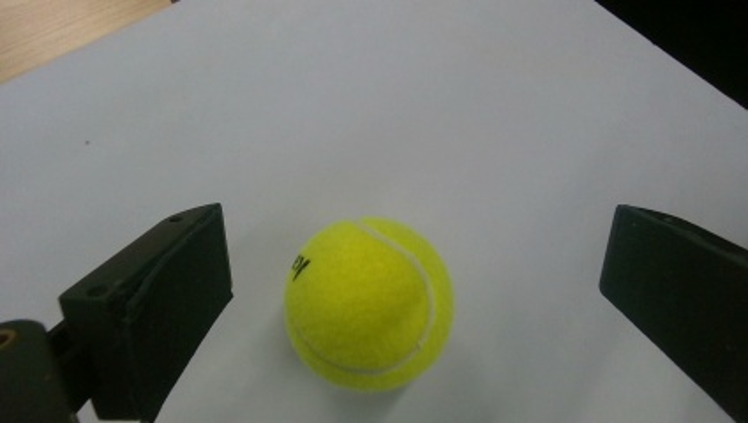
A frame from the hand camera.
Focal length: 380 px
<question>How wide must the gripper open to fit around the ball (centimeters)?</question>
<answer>6.0 cm</answer>
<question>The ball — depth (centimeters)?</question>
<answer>12.0 cm</answer>
